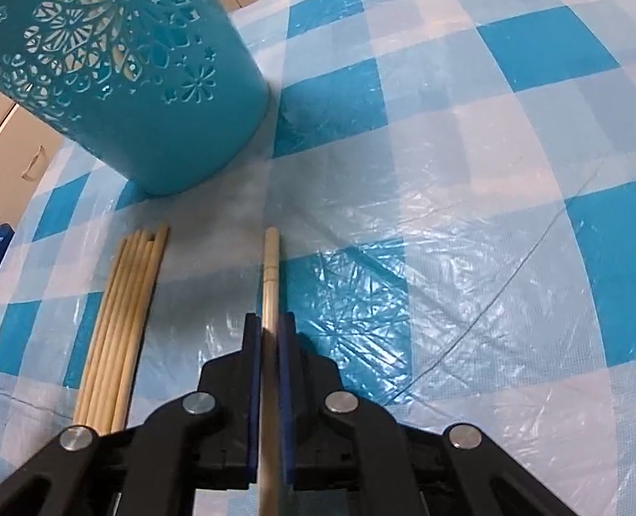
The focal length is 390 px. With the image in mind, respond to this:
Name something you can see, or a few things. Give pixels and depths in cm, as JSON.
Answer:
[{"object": "cup", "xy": [102, 39], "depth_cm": 11.9}]

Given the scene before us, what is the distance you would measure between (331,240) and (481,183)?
58 mm

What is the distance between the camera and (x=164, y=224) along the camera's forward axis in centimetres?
18.9

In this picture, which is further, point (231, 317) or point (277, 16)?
point (277, 16)

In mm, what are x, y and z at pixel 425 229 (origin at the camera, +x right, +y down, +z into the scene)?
(36, -9, 130)

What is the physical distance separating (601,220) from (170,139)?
0.18m

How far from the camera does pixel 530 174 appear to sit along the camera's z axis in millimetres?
120

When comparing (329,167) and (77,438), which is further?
(329,167)

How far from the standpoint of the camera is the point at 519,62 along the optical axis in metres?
0.14

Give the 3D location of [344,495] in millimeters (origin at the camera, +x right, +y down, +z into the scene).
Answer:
(10, 68, 98)

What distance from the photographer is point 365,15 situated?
21.2 cm

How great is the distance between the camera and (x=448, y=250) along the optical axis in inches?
4.82

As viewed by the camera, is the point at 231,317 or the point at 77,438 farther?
the point at 231,317

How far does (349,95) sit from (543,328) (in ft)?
0.45

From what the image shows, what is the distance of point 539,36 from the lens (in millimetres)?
145

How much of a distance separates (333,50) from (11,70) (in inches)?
6.75

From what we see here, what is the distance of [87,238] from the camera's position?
0.724 ft

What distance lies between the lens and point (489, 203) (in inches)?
4.84
